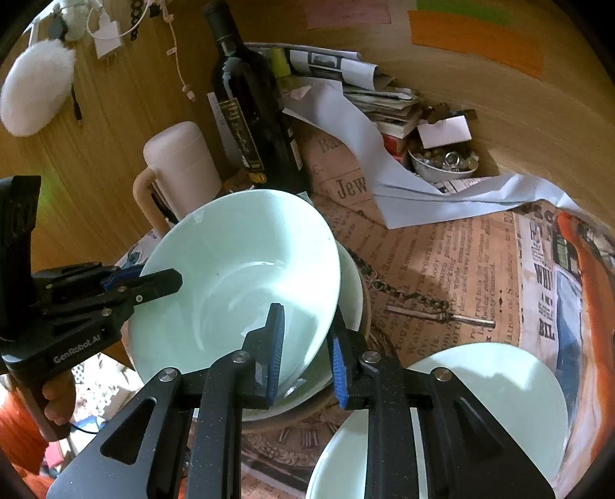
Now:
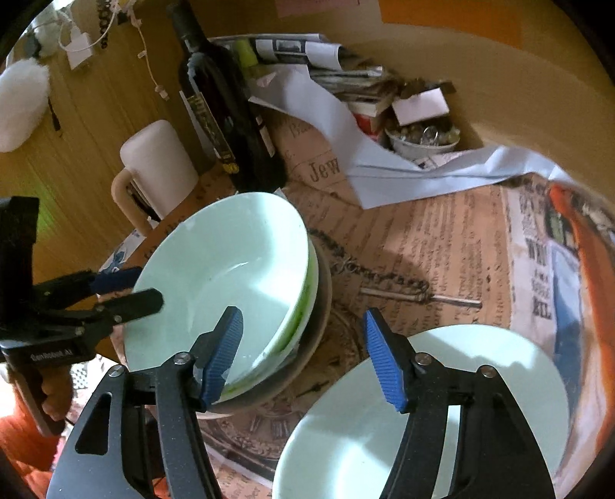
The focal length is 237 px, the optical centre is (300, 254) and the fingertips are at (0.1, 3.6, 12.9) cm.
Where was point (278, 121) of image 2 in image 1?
[307, 135]
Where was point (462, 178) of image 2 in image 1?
[479, 203]
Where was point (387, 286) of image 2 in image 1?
[411, 304]
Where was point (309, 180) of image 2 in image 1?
[336, 196]
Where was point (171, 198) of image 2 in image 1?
[192, 202]
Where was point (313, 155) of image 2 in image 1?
[341, 172]
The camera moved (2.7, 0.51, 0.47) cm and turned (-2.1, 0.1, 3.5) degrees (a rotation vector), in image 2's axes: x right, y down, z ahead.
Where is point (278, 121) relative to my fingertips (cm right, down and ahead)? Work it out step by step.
In image 1: (307, 135)
Lens distortion: too large to triangulate
Estimated depth ≈ 26.2 cm
Right of the camera ≈ -2.9 cm
Down from the camera ≈ -16.6 cm
Offset = (right, down, depth) - fingertips = (-2.9, -16.6, 26.2) - (0.1, 3.6, 12.9) = (-3.0, -20.2, 13.3) cm
If I closed now, would that point be between the fingertips? no
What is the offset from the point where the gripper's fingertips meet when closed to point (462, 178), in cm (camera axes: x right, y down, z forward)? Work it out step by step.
In image 1: (479, 203)
Lens distortion: too large to triangulate
Estimated depth ≈ 23.4 cm
Right of the camera ≈ 20.2 cm
Down from the camera ≈ -9.4 cm
Offset = (right, down, depth) - fingertips = (20.2, -9.4, 23.4) - (0.1, 3.6, 12.9) = (20.1, -13.0, 10.5) cm
If I closed now, would that point be between the fingertips? no
